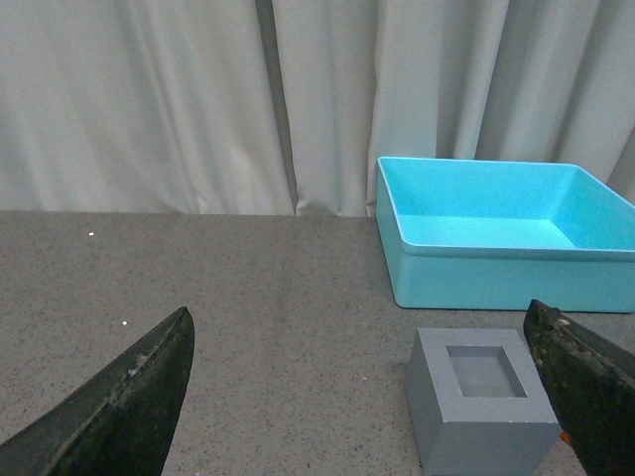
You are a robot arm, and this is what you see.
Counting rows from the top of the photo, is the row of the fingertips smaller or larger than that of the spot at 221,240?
The row number is larger for the fingertips.
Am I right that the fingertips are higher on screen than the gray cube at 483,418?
Yes.
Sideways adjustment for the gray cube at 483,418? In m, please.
Close to 0.108 m right.
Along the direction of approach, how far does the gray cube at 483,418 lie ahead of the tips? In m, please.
0.099 m forward.
